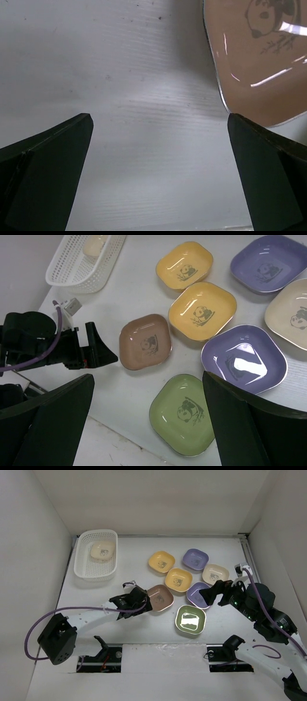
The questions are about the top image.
(1) Estimate how much forward motion is left before the fingertips draw even with the brown plate seen at (272, 36).
Solution: 71 mm
(2) Q: lateral offset of the brown plate seen at (272, 36) from the end effector's fingertips.
Solution: right 92 mm
